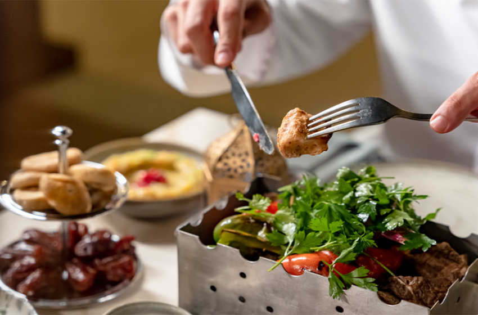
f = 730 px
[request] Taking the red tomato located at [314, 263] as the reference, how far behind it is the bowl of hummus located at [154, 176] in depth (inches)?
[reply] 14.4 inches.
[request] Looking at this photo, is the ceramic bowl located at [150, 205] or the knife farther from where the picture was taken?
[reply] the ceramic bowl
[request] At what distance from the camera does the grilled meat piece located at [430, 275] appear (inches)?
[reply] Somewhere near 25.5 inches.
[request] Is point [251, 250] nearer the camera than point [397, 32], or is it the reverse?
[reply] The nearer one is point [251, 250].
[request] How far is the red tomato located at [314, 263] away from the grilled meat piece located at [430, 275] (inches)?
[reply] Somewhere around 4.1 inches.
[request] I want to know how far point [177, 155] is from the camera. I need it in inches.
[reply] Roughly 41.8 inches from the viewpoint.
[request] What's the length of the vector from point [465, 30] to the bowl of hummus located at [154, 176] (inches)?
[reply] Just about 18.9 inches.
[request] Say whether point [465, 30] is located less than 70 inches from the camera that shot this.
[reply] yes
